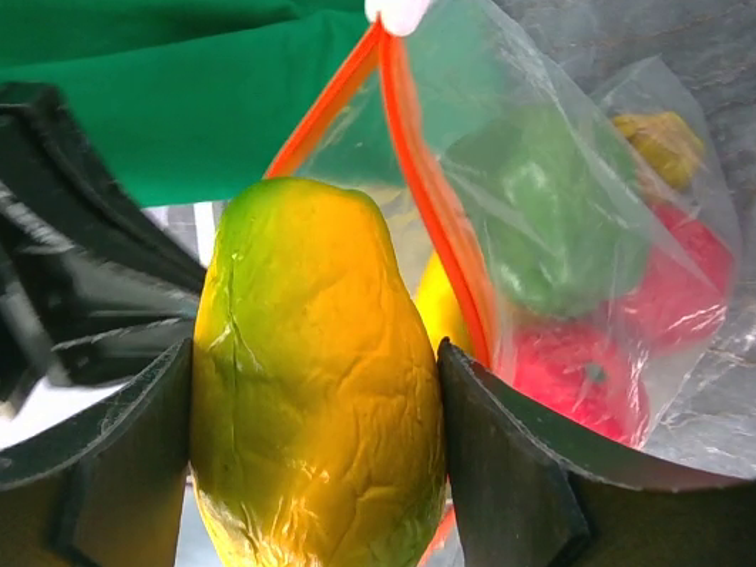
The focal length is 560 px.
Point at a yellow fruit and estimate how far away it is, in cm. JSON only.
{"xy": [319, 422], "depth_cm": 11.6}
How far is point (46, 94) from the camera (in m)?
0.179
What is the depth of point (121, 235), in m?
0.191
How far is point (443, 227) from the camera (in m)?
0.133
